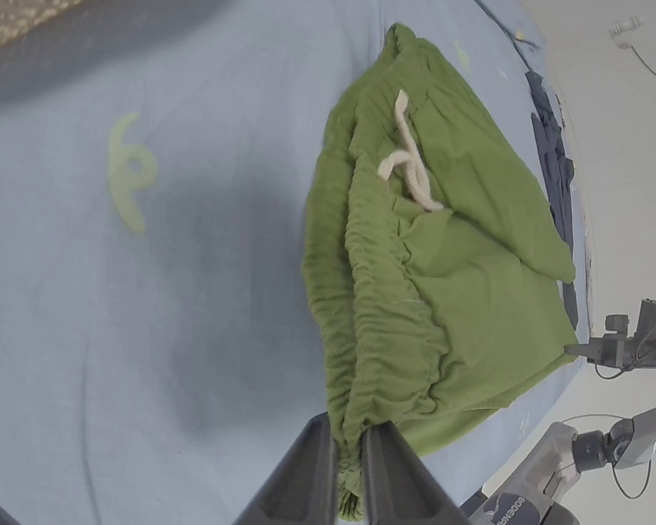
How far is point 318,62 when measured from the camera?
155 millimetres

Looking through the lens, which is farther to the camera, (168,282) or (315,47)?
(315,47)

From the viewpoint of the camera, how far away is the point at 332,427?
0.076 m

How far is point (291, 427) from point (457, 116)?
258 millimetres

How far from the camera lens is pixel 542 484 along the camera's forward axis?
0.280m

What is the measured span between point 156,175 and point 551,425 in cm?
76.5

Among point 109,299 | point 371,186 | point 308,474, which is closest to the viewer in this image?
point 308,474

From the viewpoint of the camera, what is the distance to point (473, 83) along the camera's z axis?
0.296 meters

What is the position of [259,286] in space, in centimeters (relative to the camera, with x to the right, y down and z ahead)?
(-3.2, 1.1, 12.5)

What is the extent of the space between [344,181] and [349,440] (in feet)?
0.396

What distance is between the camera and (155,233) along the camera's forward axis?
10.2 cm

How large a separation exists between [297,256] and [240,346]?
0.051 m

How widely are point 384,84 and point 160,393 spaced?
220mm

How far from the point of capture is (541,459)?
329mm

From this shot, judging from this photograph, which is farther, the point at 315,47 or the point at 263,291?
the point at 315,47

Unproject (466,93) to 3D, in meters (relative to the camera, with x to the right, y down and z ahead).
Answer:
(0.134, -0.170, 0.224)

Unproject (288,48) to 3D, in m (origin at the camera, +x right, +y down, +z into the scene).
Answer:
(-0.027, -0.133, 0.144)

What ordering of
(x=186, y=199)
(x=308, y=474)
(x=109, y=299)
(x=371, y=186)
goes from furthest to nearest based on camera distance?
1. (x=371, y=186)
2. (x=186, y=199)
3. (x=109, y=299)
4. (x=308, y=474)

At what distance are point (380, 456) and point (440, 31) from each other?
42.7 centimetres

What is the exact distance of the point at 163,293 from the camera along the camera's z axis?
3.99 inches

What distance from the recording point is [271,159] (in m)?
0.134

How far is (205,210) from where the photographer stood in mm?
114
